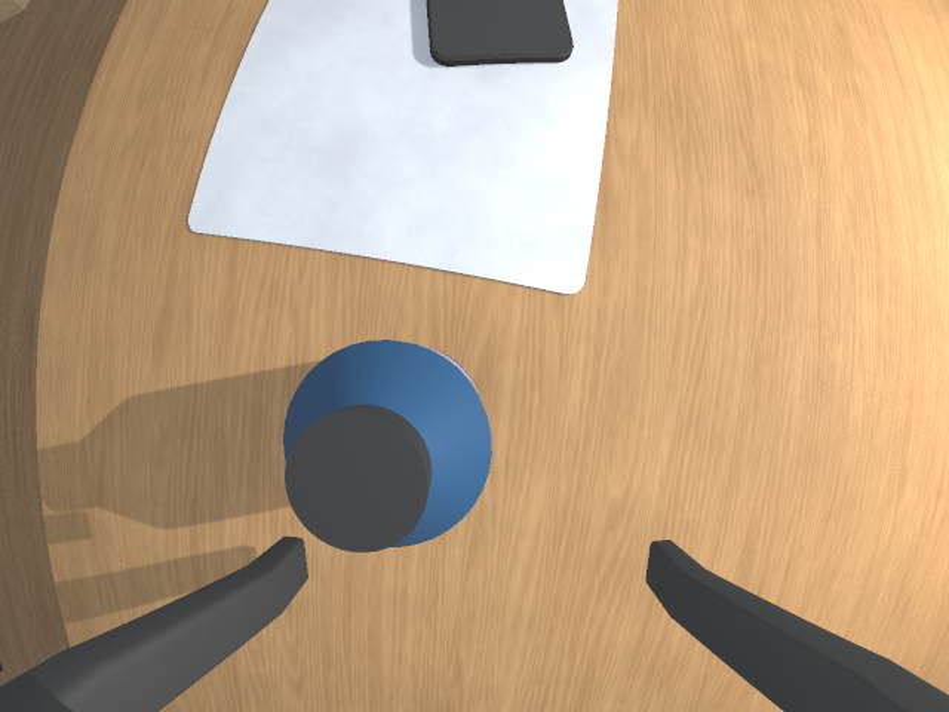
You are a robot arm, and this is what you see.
[request] What horizontal-and-vertical displacement aligns the gripper with the bottle near (378, 453)?
[A] 0.019 m left / 0.037 m up
[B] 0.019 m left / 0.037 m down
[reply] A
[request] To point the jaws dead-on at the surface at (352, 144), how much should they move horizontally and vertically in the tool frame?
[A] 0.062 m left / 0.156 m up
[B] 0.062 m right / 0.156 m down
[C] 0.062 m right / 0.156 m up
[D] 0.062 m left / 0.156 m down
[reply] A
[request] Before grasping the surface at (322, 576), should you move the gripper right?
[A] Yes
[B] No
[reply] B
[request] How far left or right of the fingertips is the surface at (761, 251)?
[A] 0.153 m right
[B] 0.153 m left
[reply] A
[request] how far forward must the claw go to be level with the surface at (761, 251)
[A] 0.067 m
[B] 0.112 m
[reply] B
